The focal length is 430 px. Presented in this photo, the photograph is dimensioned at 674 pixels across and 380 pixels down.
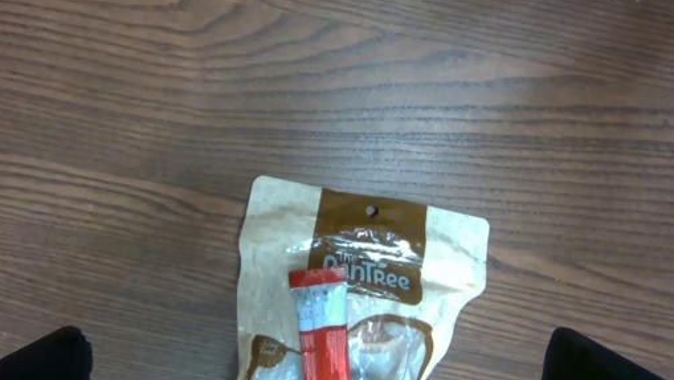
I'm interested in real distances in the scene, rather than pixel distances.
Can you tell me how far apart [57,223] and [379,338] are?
0.708ft

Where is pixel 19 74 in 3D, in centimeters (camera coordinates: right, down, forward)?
(-20.0, -7.3, 25.9)

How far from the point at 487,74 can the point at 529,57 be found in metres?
0.029

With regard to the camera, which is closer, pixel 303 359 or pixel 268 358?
pixel 303 359

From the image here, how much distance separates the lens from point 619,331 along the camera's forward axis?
0.296 m

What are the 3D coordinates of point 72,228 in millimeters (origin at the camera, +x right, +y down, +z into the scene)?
(-171, 25, 265)

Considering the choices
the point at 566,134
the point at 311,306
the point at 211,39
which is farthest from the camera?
the point at 566,134

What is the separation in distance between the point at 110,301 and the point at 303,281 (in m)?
0.130

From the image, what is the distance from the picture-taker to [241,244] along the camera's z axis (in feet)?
0.870

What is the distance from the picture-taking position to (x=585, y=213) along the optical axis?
0.291m

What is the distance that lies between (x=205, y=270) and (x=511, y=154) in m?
0.212

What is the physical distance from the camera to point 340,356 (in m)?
0.249

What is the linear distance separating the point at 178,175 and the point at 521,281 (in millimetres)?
235

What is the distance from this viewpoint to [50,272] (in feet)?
0.869

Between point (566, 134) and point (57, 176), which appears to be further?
point (566, 134)

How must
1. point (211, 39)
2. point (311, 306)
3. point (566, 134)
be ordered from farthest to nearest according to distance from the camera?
1. point (566, 134)
2. point (211, 39)
3. point (311, 306)

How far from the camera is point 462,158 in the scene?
283mm

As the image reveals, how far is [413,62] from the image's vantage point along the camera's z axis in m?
0.278

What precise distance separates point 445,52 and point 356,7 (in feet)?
0.207

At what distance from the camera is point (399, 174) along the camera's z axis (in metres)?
0.280

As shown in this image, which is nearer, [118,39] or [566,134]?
[118,39]

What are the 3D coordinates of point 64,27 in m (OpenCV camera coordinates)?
(-0.171, -0.102, 0.260)

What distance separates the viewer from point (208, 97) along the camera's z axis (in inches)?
10.58
